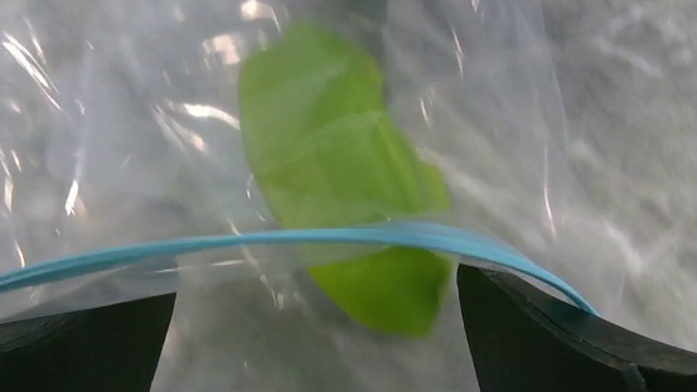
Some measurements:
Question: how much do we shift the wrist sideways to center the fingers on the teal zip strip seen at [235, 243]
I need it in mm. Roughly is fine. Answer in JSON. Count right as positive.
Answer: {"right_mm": -29}

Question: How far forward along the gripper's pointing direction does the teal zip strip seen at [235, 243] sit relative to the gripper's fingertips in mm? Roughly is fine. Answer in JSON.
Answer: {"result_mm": 19}

